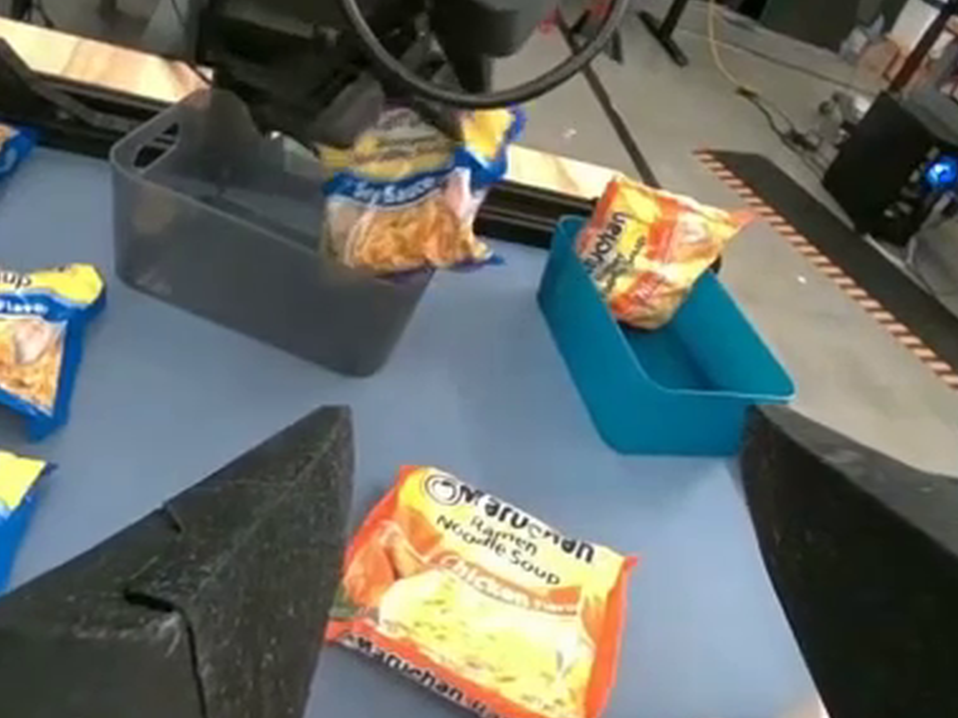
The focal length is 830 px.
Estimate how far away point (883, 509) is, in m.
0.078
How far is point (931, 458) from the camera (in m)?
2.237
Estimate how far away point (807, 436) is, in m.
0.094
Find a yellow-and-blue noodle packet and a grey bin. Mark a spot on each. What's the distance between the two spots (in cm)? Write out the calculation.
Yellow-and-blue noodle packet: at (400, 193), depth ~ 44.4 cm
Grey bin: at (281, 238), depth ~ 46.1 cm
Difference in the image plane ~ 7.2 cm
Depth difference = 46.1 - 44.4 = 1.7 cm
Total distance = sqrt(difference in the image plane**2 + depth difference**2) = sqrt(7.2**2 + 1.7**2) = 7.4 cm
